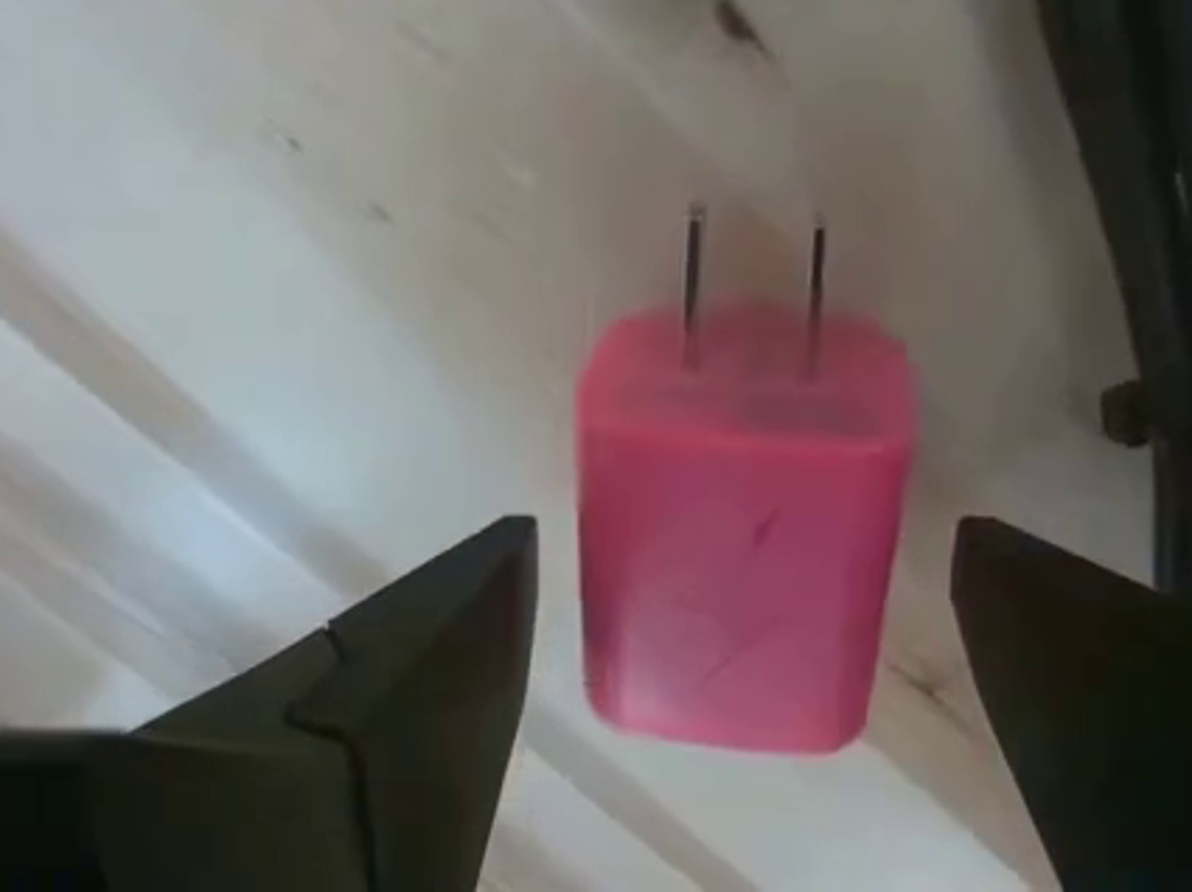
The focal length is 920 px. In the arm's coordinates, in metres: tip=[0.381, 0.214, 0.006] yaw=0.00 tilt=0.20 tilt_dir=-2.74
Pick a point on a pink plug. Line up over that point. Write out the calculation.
Pink plug: pixel (744, 405)
Going straight down, the gripper lands at: (752, 547)
Offset right in the picture ≈ -0.001 m
Offset up in the picture ≈ 0.023 m
Picture right, in the arm's axes = (cos(yaw), sin(yaw)) = (cos(0.00), sin(0.00)) = (1.000, 0.000)
Picture up, in the arm's axes = (-sin(yaw), cos(yaw)) = (0.000, 1.000)
Move = offset right · picture right + offset up · picture up = -0.001 · (1.000, 0.000) + 0.023 · (0.000, 1.000) = (-0.001, 0.023) m
New position = tip + move = (0.381, 0.214) + (-0.001, 0.023) = (0.380, 0.237) m
Length of the move = √((-0.001)² + 0.023²) = 0.023 m
Lined up before the move (within 0.02 m)? 0.023 ≥ 0.02, so no
